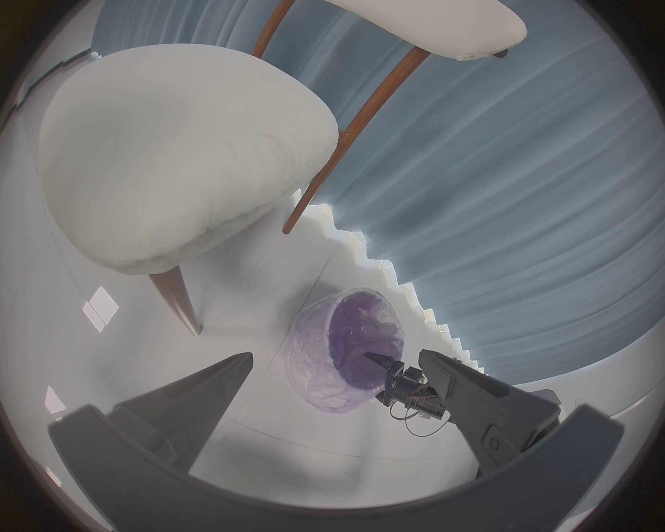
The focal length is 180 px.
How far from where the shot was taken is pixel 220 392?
0.061 m

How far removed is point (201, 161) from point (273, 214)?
1.914 feet

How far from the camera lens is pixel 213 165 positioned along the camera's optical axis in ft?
0.276

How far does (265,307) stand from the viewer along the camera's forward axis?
49.8 cm

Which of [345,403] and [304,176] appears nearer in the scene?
[304,176]

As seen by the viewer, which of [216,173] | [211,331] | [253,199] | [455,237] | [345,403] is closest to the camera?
[216,173]

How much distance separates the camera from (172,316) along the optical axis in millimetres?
344

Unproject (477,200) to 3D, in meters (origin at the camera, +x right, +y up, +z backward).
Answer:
(0.432, 0.198, -0.428)

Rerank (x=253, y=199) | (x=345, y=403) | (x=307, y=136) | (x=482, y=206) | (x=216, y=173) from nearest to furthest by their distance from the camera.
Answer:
(x=216, y=173) → (x=253, y=199) → (x=307, y=136) → (x=345, y=403) → (x=482, y=206)

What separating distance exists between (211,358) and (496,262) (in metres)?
1.046

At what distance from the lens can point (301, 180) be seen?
15.3 centimetres

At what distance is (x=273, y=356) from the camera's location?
0.457 m

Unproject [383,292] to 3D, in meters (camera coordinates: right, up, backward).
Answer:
(0.238, -0.123, -0.813)

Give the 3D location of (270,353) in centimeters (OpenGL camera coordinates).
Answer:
(-17.2, -24.2, -45.5)

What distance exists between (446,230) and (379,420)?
2.600ft

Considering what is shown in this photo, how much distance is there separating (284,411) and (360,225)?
2.340 feet

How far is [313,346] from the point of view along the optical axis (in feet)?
1.005

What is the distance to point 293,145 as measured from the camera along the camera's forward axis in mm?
132

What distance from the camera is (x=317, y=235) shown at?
0.714 metres

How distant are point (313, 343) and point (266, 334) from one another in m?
0.227

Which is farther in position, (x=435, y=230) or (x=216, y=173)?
(x=435, y=230)

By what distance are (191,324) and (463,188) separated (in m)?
0.776
